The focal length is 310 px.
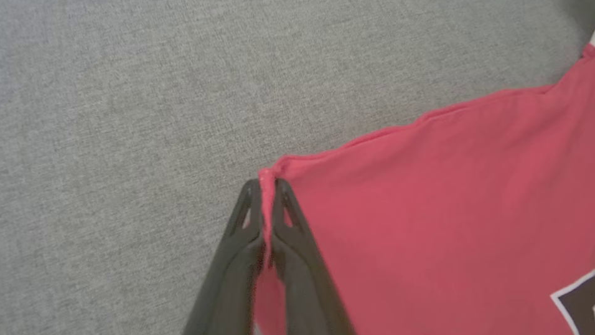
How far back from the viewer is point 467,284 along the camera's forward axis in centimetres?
14.6

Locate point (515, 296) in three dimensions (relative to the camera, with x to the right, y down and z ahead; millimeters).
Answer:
(102, 61, 151)

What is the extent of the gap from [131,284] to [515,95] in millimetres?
213

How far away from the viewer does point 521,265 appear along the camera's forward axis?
15.6cm

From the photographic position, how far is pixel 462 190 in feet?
0.518

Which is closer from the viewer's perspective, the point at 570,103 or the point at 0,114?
the point at 0,114

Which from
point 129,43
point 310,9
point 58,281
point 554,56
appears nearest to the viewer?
point 58,281

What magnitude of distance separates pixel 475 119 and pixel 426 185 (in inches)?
1.81

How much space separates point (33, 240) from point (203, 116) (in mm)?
91

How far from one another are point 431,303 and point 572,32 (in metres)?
0.211

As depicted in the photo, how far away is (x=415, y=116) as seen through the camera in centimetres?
16.8

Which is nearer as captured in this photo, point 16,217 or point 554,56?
point 16,217

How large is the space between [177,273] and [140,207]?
0.108 ft

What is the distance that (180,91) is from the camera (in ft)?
0.471

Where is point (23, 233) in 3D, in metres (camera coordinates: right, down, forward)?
(-0.116, 0.028, 0.116)

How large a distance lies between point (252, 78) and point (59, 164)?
0.325 feet

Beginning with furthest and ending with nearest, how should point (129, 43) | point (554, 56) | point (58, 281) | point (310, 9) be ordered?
point (554, 56)
point (310, 9)
point (129, 43)
point (58, 281)

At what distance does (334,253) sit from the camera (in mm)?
137

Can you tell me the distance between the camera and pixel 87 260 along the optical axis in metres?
0.120

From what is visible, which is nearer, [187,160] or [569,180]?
[187,160]

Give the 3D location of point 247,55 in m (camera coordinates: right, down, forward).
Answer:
(-0.026, -0.059, 0.156)

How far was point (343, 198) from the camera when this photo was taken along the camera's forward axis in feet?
0.475

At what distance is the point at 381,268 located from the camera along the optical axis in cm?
14.0
